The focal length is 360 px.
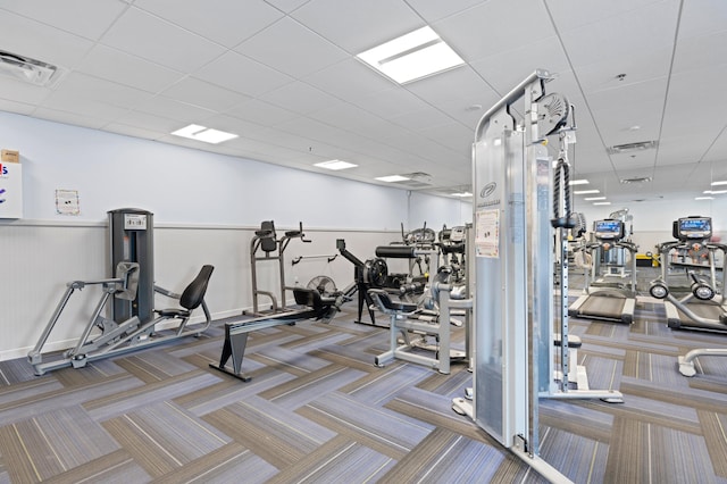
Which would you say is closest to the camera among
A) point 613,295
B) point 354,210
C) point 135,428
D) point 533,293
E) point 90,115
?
point 533,293

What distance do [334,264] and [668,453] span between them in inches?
235

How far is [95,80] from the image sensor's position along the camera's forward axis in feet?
10.0

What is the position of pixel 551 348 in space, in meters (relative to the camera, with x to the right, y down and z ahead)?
(1.37, 0.78, 2.64)

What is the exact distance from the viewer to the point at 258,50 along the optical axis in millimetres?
2637

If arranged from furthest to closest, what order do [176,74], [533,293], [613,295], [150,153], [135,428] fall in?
[613,295]
[150,153]
[176,74]
[135,428]
[533,293]

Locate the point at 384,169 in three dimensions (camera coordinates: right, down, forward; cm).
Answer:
(41, -140, 703)

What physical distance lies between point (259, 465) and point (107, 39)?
288cm

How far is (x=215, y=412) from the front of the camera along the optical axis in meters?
2.61

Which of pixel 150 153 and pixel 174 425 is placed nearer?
pixel 174 425

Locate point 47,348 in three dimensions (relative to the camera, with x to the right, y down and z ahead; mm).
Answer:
(-3492, 1172, 3992)

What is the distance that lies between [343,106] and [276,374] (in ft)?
8.94

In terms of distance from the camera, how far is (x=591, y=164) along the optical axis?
259 inches

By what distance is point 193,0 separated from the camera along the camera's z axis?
2.07m

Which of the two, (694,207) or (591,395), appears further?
(694,207)

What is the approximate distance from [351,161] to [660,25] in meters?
4.52

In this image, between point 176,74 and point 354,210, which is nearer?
point 176,74

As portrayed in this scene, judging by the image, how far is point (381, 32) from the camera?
2402mm

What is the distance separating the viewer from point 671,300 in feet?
12.8

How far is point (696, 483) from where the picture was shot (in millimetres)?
1813

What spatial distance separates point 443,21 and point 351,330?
3748mm

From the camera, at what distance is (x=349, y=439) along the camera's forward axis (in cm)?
226

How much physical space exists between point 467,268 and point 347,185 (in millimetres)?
4975
